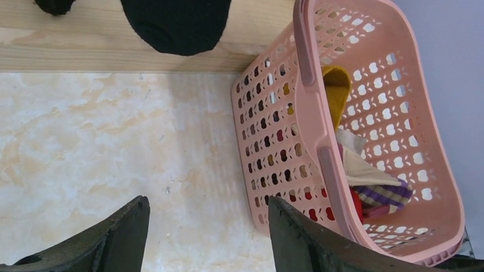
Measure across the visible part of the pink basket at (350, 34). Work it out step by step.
Physical span: about 23.3 cm
Edge pixels: (240, 156), (433, 120)
Apparent span = sqrt((433 - 240)^2 + (156 - 120)^2) = 196 px
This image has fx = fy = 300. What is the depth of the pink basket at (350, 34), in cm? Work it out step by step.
Distance from the camera = focal length * physical span / apparent span = 300 * 23.3 / 196 = 35.7 cm
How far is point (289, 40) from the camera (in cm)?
30.4
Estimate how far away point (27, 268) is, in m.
0.062
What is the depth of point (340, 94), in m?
0.385
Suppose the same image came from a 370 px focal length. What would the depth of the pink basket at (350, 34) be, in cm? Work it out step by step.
Distance from the camera = focal length * physical span / apparent span = 370 * 23.3 / 196 = 44.0 cm
